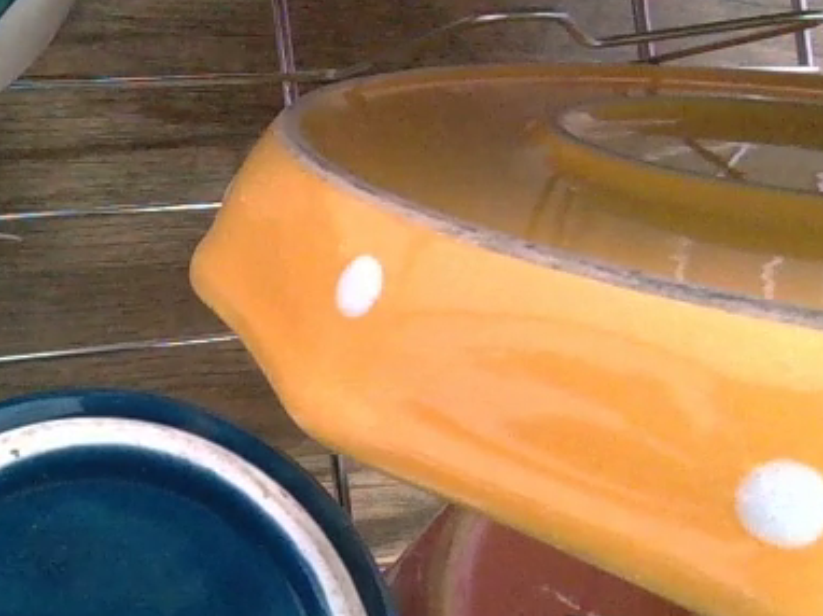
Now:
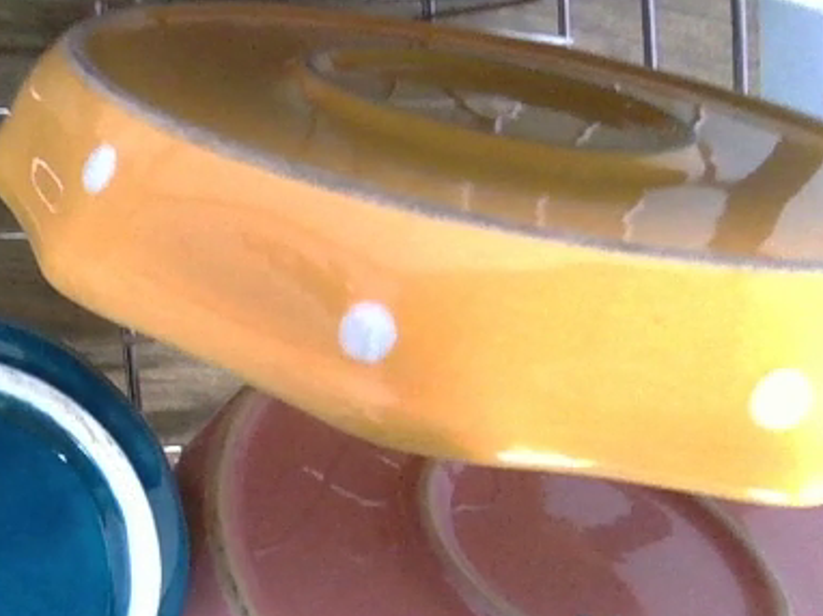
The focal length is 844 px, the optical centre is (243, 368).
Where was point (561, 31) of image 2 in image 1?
[802, 59]
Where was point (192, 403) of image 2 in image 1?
[402, 509]
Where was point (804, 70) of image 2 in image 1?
out of view
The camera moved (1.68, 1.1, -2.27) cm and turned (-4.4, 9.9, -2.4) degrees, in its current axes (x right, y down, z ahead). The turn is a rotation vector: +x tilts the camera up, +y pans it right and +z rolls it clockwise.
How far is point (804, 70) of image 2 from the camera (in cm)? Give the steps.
Same point in image 1: out of view, so can't triangulate
Depth by eye ≈ 40.1 cm
